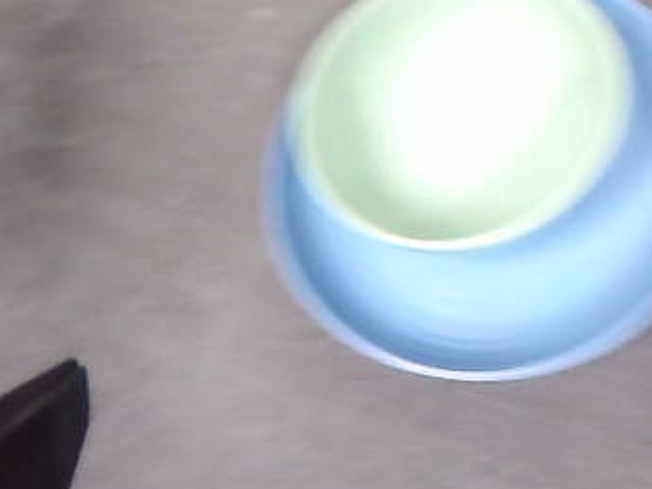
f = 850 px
Looking at this photo, would you say the spot at (441, 273) is nearer to the camera than the spot at (86, 189)? Return a boolean. True
If you measured straight from the spot at (364, 465) to the spot at (86, 189) with a ruler, what would you get in millimetres? Roughly 207 millimetres
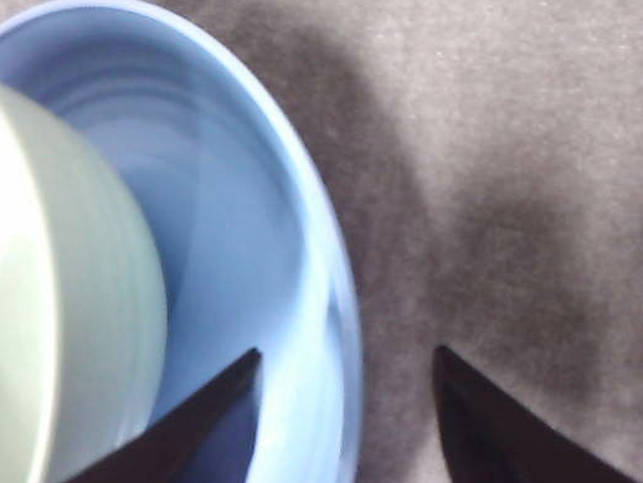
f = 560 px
Looking at this photo, would you say the spot at (36, 129) is nearer to the camera than the spot at (13, 283)? Return a boolean. True
If you measured straight from the spot at (36, 129) to the spot at (348, 313) with a ruler, what would you get in millimetres? Roughly 78 millimetres
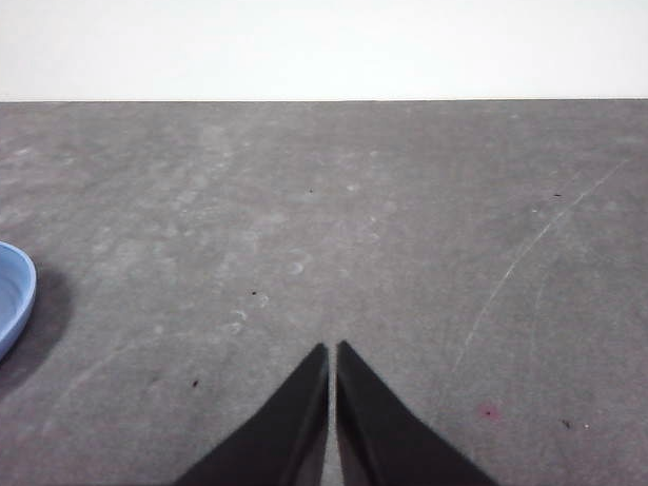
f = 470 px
Looking at this photo, would you say the spot at (228, 347) is nearer to the camera than the spot at (398, 69)? Return a boolean. True
If you measured straight from the spot at (398, 69) to the spot at (522, 120) with a ruler, what would you get in millimetres? Roughly 181 millimetres
